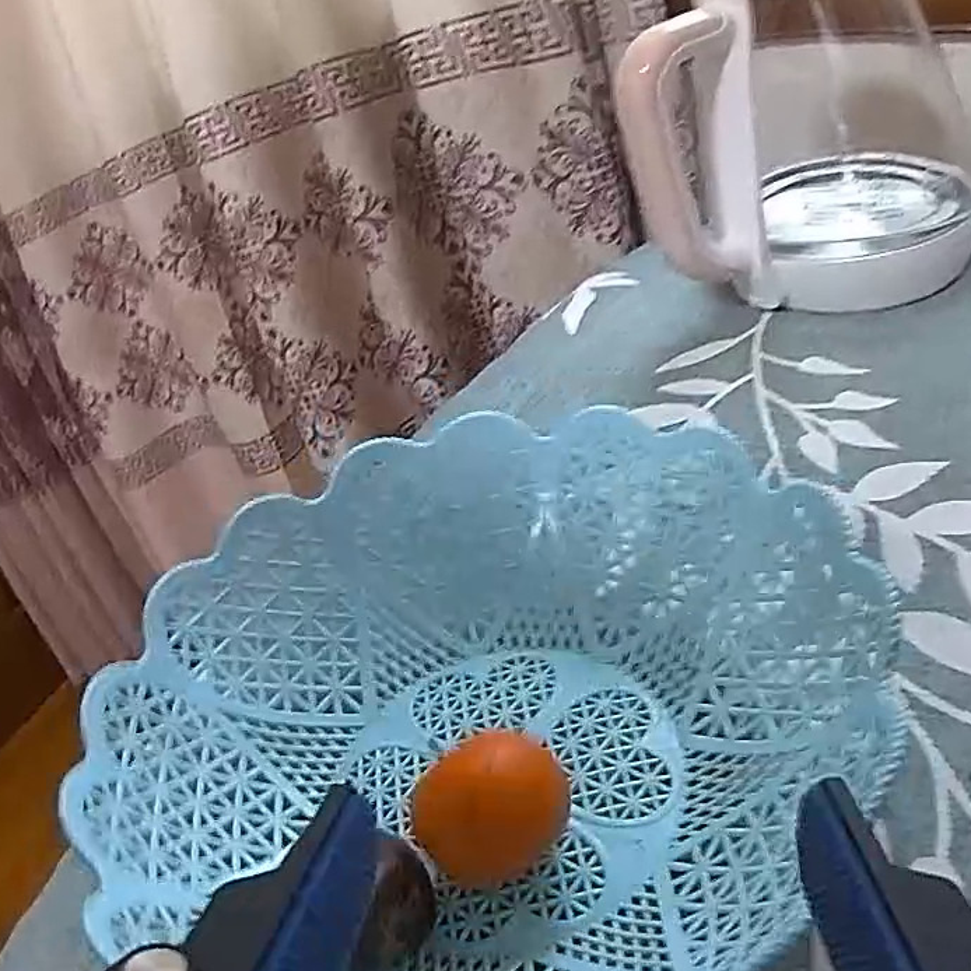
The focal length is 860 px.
Picture-wise, does getting the orange at <490, 805> to the light blue lattice basket at <606, 584> require moving it down or up?

Up.

Is the orange at <490, 805> less than 60 mm wide from edge to edge? True or false?

True.

